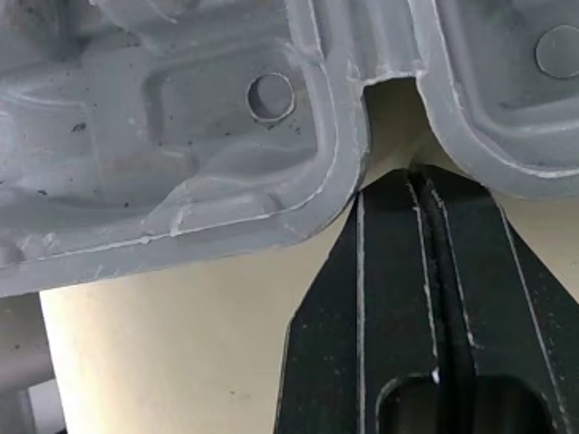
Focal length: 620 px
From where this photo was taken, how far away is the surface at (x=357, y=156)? Close to 8.0cm.
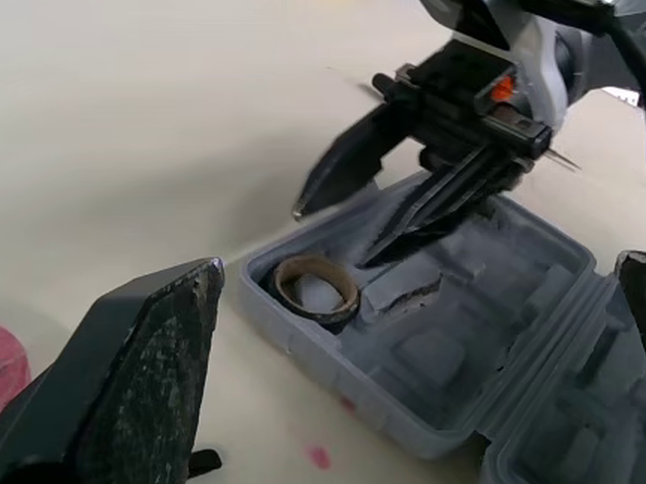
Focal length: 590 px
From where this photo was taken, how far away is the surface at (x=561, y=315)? Close to 28.6cm.
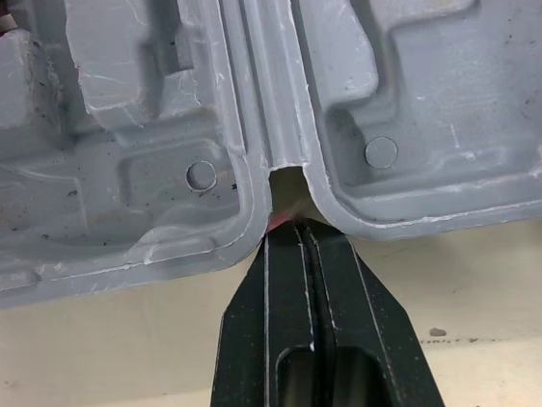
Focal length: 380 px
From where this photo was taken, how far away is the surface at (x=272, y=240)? Close to 8.1cm.
